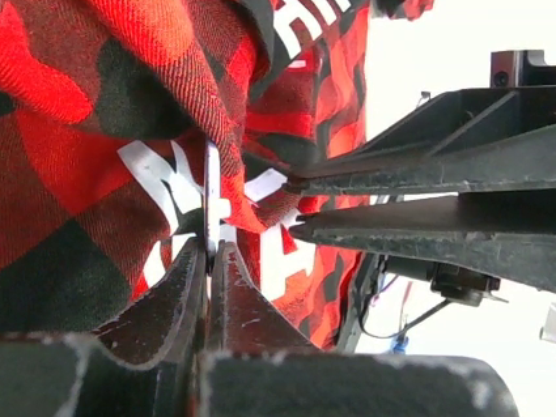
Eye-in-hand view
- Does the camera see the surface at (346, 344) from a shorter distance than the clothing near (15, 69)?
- No.
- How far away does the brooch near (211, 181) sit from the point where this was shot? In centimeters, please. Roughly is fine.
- 13 centimeters.
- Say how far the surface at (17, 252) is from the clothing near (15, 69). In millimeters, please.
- 58 millimeters.
